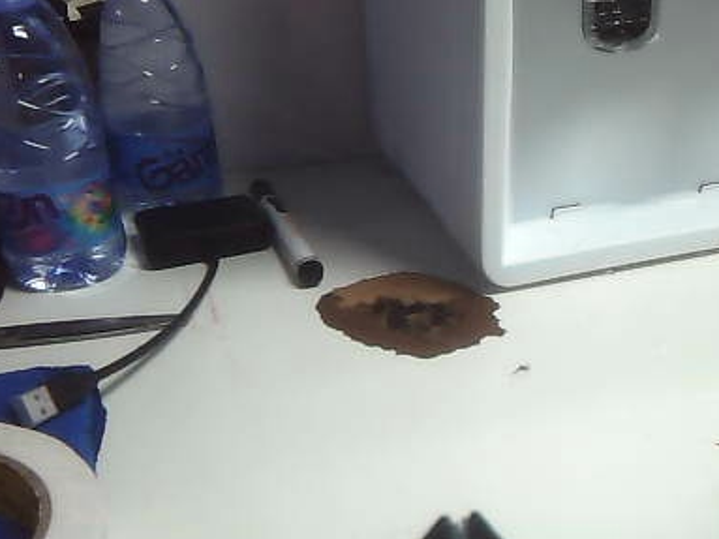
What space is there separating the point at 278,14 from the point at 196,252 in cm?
19.4

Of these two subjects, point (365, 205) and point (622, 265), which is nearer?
point (622, 265)

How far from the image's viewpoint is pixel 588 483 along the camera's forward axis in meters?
0.329

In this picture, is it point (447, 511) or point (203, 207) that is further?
point (203, 207)

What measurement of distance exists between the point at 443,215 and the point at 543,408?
6.97 inches

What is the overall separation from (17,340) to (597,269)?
31.1 centimetres

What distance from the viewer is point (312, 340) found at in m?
0.438

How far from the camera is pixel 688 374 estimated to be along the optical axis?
0.385 meters

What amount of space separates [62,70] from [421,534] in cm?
32.2

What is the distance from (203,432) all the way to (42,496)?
9.5 centimetres

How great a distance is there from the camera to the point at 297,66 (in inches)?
25.10

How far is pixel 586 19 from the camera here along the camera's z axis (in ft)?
1.359

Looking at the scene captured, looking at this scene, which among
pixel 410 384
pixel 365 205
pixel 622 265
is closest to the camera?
pixel 410 384

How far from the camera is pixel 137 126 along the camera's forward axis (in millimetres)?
558

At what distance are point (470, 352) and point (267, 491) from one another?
126 millimetres

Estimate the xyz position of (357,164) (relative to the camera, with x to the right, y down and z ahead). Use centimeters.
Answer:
(-0.1, -7.8, 64.5)

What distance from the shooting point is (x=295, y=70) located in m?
0.639

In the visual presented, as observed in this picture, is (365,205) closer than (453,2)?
No

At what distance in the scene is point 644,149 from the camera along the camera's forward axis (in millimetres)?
494

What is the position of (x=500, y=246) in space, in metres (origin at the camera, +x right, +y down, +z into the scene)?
(0.075, -0.012, 0.450)

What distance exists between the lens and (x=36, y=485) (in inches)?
11.65

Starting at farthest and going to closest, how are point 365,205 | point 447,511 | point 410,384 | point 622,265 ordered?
1. point 365,205
2. point 622,265
3. point 410,384
4. point 447,511

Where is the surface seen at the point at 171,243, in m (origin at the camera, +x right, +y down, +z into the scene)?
(-0.110, -0.015, 0.525)
